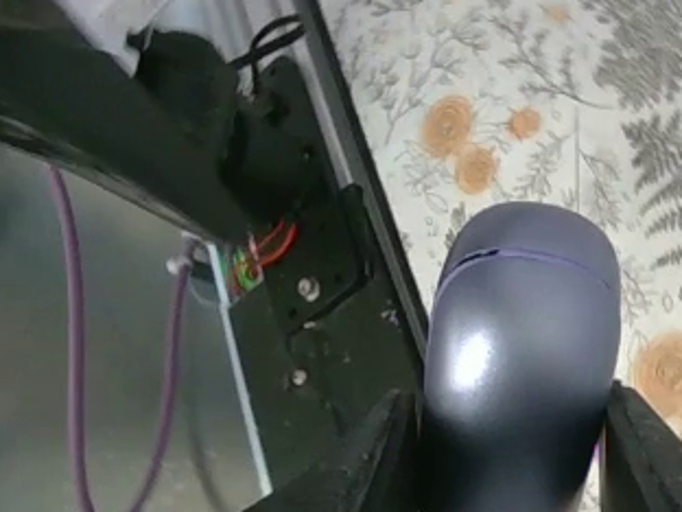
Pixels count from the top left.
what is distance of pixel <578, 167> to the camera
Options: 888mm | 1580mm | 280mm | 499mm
499mm
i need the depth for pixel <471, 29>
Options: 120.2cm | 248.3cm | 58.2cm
58.2cm
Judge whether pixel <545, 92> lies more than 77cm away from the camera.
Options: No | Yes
No
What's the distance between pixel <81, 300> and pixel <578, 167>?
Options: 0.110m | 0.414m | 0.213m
0.414m
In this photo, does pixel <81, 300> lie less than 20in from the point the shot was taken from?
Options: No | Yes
No
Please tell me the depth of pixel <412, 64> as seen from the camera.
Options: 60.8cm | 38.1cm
60.8cm
